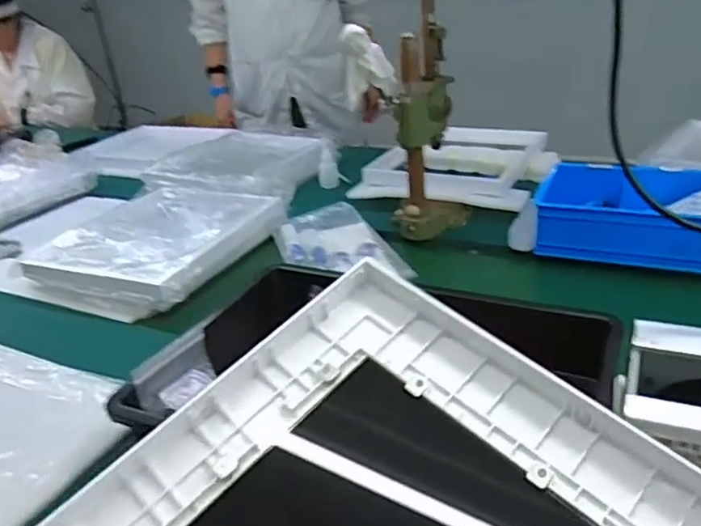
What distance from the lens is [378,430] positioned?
3.155 ft

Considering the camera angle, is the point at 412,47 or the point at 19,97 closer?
the point at 412,47

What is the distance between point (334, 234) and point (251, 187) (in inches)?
8.07

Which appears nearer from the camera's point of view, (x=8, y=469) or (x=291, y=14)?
(x=8, y=469)

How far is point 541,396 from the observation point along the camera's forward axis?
0.311 metres

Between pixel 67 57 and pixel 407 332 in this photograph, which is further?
pixel 67 57

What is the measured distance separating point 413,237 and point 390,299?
0.637 metres

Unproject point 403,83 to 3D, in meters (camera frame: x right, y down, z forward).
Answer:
(0.080, -0.269, 0.906)

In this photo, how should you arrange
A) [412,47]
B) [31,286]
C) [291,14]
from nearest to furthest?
[412,47], [31,286], [291,14]

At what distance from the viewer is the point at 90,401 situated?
0.706 m

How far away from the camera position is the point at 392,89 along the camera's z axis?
94.8 centimetres

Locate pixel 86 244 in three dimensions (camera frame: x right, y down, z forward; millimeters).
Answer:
(-423, -30, 1007)

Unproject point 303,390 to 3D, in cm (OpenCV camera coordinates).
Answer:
(-2.5, 6.8, 33.1)

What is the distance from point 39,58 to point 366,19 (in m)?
1.143

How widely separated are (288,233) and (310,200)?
0.375 metres

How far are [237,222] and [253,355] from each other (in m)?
0.699

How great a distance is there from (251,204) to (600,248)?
590mm

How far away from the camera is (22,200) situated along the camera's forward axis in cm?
126.8

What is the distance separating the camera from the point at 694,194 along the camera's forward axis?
906mm

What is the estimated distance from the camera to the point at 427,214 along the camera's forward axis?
0.995 metres

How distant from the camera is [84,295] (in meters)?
0.883

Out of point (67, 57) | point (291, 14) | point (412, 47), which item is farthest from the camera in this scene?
point (67, 57)

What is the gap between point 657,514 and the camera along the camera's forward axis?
0.871ft
